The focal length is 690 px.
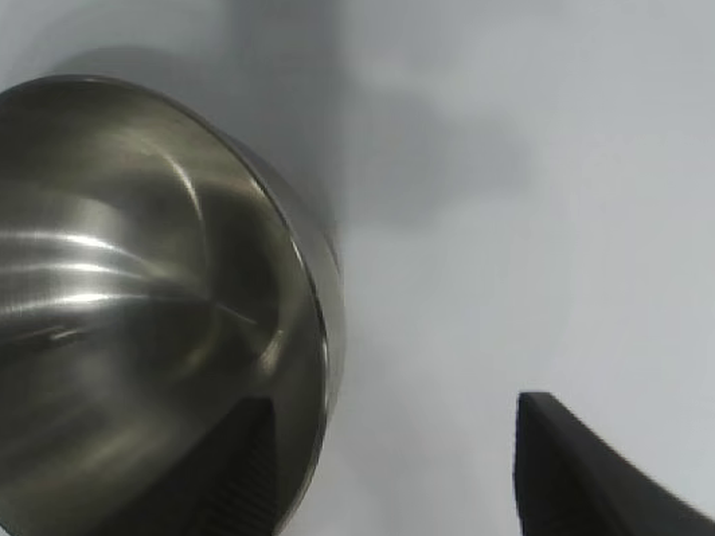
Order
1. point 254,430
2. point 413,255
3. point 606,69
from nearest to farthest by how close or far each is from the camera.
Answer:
1. point 254,430
2. point 606,69
3. point 413,255

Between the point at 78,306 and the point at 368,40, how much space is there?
0.190m

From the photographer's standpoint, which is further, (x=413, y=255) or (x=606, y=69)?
(x=413, y=255)

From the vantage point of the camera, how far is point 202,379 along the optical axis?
1.154 ft

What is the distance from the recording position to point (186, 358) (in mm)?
353

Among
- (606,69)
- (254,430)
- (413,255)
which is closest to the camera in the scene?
(254,430)

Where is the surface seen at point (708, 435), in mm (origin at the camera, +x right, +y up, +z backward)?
(148, -71, -287)

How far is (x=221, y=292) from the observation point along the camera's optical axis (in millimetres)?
345

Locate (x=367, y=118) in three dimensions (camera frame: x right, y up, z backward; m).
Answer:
(0.005, 0.070, -0.321)

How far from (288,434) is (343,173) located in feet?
0.409

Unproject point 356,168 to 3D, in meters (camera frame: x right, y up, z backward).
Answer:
(0.000, 0.047, -0.325)

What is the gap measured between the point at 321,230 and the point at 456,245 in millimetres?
65

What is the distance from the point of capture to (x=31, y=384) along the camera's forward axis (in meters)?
0.325

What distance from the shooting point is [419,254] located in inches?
12.56

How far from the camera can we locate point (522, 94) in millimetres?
299

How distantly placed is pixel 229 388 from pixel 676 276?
21.5 centimetres

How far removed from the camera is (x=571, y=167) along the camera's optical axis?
0.296 metres

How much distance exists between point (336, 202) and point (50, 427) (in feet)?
0.552

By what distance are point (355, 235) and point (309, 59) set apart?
0.086 metres

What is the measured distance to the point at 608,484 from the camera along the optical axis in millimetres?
86

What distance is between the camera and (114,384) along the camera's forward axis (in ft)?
1.151

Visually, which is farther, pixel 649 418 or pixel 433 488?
pixel 433 488

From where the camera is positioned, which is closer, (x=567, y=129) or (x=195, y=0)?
(x=567, y=129)
